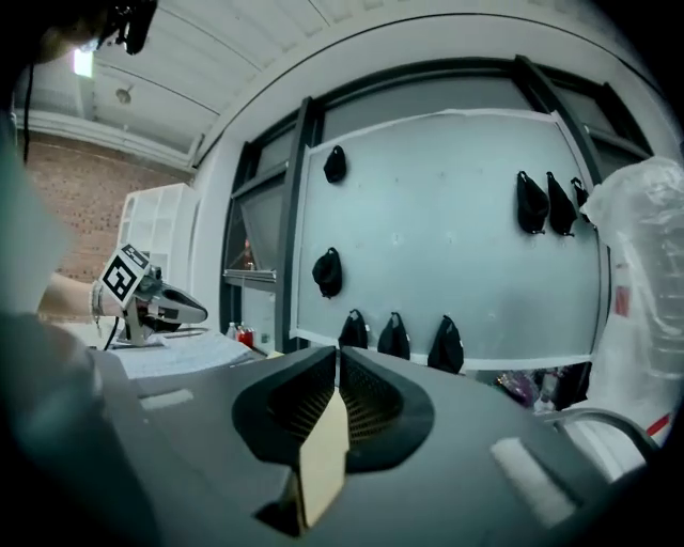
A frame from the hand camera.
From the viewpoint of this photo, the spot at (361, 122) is 91.5 centimetres away.
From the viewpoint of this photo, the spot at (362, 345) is 67.8 centimetres away.
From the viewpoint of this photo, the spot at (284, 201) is 93.1 centimetres away.
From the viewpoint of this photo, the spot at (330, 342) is 81.4 centimetres away.
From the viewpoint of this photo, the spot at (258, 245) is 141.6 centimetres away.
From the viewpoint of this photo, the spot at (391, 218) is 71.5 centimetres away.
